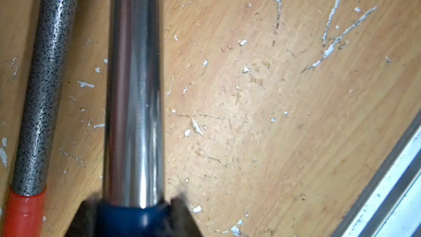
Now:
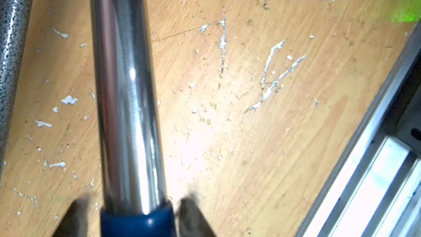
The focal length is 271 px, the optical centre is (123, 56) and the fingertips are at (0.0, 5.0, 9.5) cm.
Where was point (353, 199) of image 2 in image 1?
out of view
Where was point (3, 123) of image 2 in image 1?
[57, 83]
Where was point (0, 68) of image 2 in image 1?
[55, 27]
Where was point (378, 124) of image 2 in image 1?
out of view
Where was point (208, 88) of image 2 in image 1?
[261, 46]
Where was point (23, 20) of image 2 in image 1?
out of view
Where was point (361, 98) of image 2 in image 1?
out of view
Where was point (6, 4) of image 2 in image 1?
out of view
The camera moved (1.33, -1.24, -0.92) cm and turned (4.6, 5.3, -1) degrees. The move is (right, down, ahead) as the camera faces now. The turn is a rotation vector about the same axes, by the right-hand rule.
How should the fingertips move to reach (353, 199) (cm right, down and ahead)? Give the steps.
Same point in image 1: out of view, so can't triangulate
Estimated depth ≈ 20.9 cm
Right of the camera ≈ 17.7 cm
Down from the camera ≈ 10.3 cm
Offset = (right, down, depth) − fingertips = (17.7, 10.3, 20.9) − (0.0, 5.0, 9.5) = (17.7, 5.3, 11.4) cm
Would the fingertips close on that exact spot? no
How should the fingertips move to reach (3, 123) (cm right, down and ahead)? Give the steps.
Same point in image 1: (57, 83)
Lens distortion: small, but non-square pixels can throw off triangulation
Estimated depth ≈ 17.2 cm
Right of the camera ≈ -7.6 cm
Down from the camera ≈ 4.0 cm
Offset = (right, down, depth) − fingertips = (-7.6, 4.0, 17.2) − (0.0, 5.0, 9.5) = (-7.6, -1.0, 7.7) cm
Would the fingertips close on that exact spot? no
